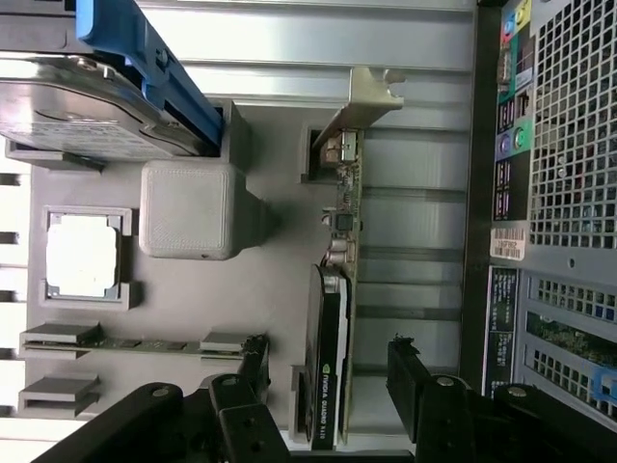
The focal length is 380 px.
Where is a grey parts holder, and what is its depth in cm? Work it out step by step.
Pixel: (200, 214)
Endpoints: (203, 258), (206, 160)
Size in pixels = √((206 - 203)² + (258 - 160)²) = 98 px
Real size ≈ 2.8 cm
Distance from the camera = focal length × real size / size in pixels = 380 × 2.8 / 98 = 10.9 cm
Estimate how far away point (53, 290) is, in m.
0.238
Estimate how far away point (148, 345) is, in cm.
23.7
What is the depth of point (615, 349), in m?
0.158
